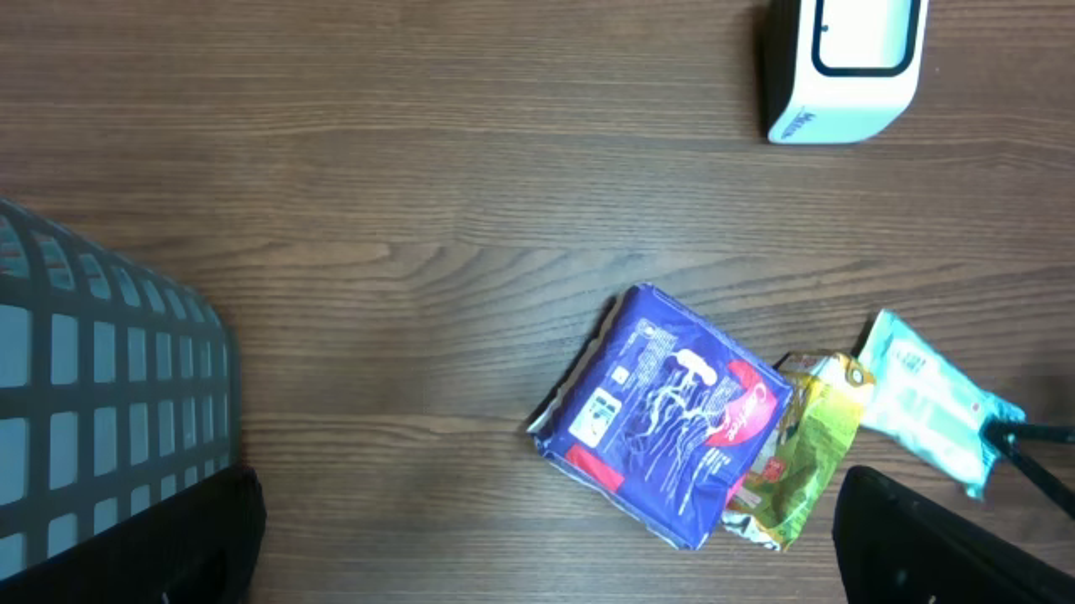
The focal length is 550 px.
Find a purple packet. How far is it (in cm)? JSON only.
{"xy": [655, 425], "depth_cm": 33.7}
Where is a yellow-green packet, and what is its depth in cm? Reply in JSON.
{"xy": [766, 512], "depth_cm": 34.2}
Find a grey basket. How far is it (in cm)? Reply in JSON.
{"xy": [118, 344], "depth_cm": 23.1}
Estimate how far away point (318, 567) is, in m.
0.375
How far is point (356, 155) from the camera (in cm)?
40.8
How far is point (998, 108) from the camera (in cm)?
44.6
